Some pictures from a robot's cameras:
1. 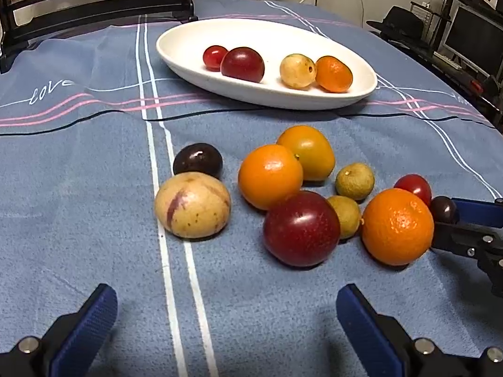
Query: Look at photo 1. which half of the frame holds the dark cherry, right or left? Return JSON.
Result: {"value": "right"}
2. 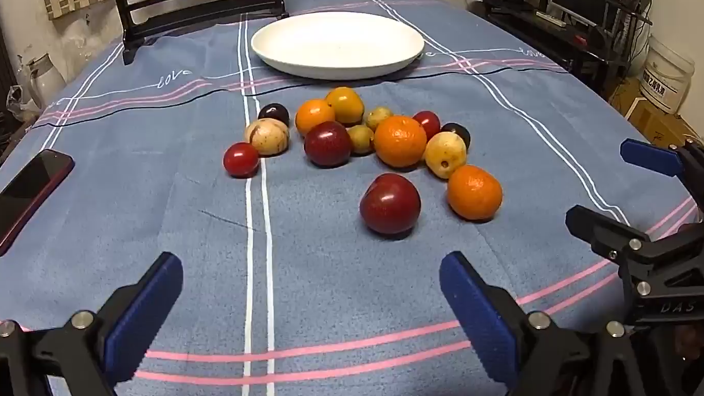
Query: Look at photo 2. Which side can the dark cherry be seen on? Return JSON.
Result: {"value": "left"}
